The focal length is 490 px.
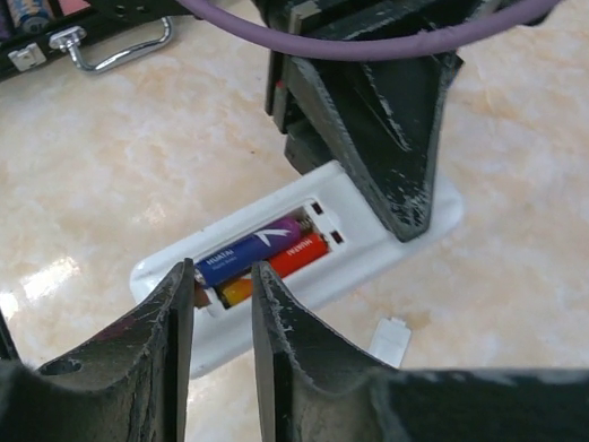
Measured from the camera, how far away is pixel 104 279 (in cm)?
38.7

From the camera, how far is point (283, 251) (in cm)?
18.3

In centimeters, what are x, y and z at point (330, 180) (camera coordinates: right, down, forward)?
(1.4, -1.6, 19.5)

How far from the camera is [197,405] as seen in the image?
356 millimetres

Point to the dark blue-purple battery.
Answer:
(254, 251)

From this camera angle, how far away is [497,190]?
0.425m

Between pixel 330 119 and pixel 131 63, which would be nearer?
pixel 330 119

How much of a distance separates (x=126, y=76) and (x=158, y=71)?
1.30 inches

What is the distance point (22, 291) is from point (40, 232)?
5.2 centimetres

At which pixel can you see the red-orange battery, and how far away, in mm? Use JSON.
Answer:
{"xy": [287, 262], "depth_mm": 181}

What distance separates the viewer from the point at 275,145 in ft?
1.432

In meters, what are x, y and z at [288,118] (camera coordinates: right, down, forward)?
(-0.003, -0.047, 0.225)

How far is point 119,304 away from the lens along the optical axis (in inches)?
14.96

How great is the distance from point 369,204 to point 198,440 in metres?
0.247

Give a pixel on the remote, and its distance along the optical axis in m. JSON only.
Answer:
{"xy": [389, 251], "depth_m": 0.189}

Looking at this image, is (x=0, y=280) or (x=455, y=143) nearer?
(x=0, y=280)

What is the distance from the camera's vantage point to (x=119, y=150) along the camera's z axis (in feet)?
1.414

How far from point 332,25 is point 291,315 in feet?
0.429

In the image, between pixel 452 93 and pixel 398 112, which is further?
pixel 452 93

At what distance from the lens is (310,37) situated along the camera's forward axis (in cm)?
18.7
